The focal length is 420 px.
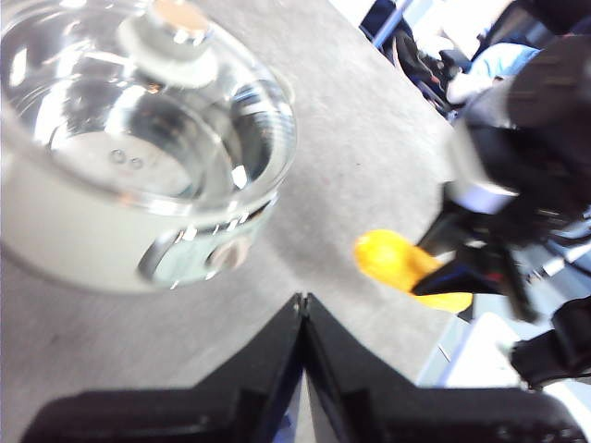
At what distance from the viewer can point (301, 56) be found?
761mm

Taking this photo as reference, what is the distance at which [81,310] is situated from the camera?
34.1cm

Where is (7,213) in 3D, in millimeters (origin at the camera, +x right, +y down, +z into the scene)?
(-195, -6, 289)

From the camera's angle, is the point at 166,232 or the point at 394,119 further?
the point at 394,119

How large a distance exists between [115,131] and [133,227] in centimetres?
17.8

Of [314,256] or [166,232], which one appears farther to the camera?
[314,256]

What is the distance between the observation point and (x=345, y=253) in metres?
0.527

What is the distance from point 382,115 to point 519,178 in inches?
21.36

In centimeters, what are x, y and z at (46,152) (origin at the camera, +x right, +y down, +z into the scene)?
(-14.5, -4.1, 24.9)

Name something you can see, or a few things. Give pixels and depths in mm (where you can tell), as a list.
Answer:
- pot (130, 185)
- glass lid (158, 103)
- corn (393, 260): 363 mm

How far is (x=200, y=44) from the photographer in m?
0.286

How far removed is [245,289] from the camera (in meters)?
0.426

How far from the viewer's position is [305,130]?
0.637 metres

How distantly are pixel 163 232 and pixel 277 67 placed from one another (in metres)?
0.500

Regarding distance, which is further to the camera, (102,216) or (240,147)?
(240,147)

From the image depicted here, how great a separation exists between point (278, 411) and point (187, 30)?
261 millimetres

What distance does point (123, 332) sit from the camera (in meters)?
0.347

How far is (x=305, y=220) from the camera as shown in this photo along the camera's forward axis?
52.6 cm
